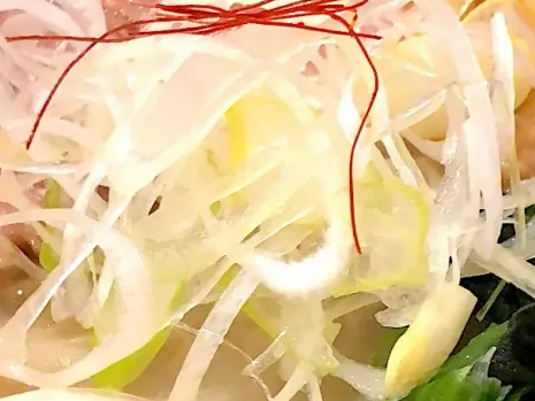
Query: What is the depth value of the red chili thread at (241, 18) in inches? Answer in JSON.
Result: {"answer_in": 9}
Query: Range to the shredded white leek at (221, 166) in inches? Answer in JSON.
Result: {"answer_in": 8}
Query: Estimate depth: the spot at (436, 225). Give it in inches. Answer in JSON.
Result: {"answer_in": 8}
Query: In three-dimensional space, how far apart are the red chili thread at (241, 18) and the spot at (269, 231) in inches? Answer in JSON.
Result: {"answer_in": 1}
